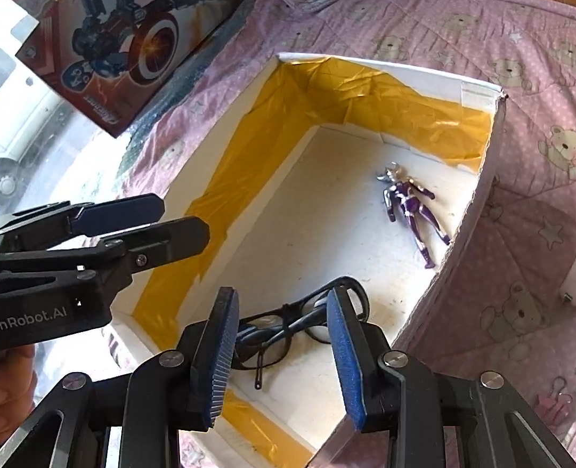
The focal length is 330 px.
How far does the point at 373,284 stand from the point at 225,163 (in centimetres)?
18.3

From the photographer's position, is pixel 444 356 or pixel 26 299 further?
pixel 444 356

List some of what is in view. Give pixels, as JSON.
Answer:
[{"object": "white box", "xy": [478, 200]}]

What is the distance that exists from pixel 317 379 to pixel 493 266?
183 mm

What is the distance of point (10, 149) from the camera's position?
10.962 feet

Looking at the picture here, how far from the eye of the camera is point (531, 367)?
0.20m

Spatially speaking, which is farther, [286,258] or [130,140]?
[130,140]

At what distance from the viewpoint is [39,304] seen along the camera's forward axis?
0.270ft

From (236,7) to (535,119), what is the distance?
65.0 centimetres

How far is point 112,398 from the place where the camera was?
6.8 centimetres

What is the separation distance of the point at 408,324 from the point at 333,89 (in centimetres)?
24.4

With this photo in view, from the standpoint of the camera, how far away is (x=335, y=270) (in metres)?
0.31

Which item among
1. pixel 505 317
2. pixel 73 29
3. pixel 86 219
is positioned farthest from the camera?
pixel 73 29

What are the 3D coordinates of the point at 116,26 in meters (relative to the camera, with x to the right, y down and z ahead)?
(-0.358, -0.427, 0.516)

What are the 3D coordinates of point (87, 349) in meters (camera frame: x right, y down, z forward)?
(-0.322, 0.194, 0.437)

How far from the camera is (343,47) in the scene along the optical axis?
1.471 ft

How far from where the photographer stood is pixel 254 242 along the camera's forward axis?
0.36 m

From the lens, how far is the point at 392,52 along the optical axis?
0.40m
